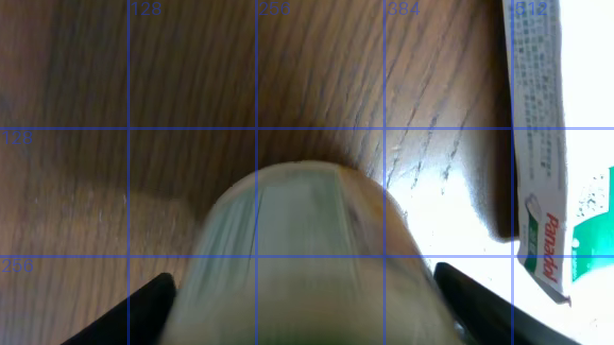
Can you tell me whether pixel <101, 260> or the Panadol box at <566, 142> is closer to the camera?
Panadol box at <566, 142>
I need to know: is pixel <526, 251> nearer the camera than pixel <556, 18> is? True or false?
false
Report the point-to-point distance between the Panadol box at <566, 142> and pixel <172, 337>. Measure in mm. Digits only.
107
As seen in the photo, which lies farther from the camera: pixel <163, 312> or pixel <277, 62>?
pixel <277, 62>
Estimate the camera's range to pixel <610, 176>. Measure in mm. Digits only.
98
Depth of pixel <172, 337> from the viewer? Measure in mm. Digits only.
64
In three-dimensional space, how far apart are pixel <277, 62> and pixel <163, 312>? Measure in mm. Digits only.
79
